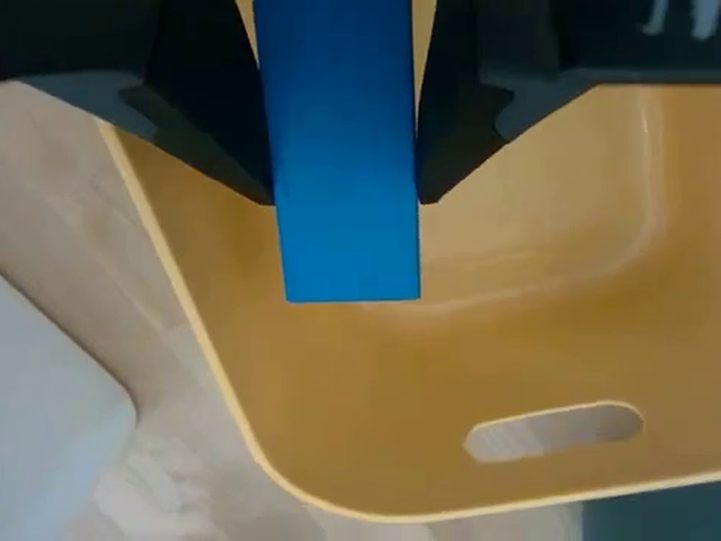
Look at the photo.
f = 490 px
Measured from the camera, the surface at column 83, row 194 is eighteen centimetres away.
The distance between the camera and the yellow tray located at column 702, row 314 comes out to thirteen centimetres.
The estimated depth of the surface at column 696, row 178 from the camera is fourteen centimetres.
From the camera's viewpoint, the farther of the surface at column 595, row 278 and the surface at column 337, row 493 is the surface at column 595, row 278.
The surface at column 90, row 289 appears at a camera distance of nineteen centimetres.
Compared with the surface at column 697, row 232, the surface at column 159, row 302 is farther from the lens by five centimetres.
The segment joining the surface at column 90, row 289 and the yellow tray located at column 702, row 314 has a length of twenty-one centimetres.
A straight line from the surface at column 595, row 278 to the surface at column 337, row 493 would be eleven centimetres long.
